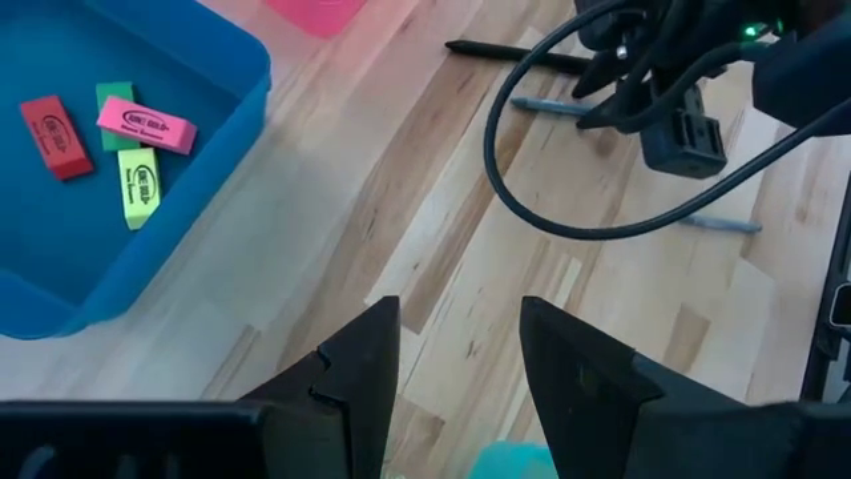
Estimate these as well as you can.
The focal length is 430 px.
jaw tip to the pink eraser at [130, 120] distance (millimeters): 264
lateral move to align with the blue bin at [81, 265] (millimeters; positive means right): -216
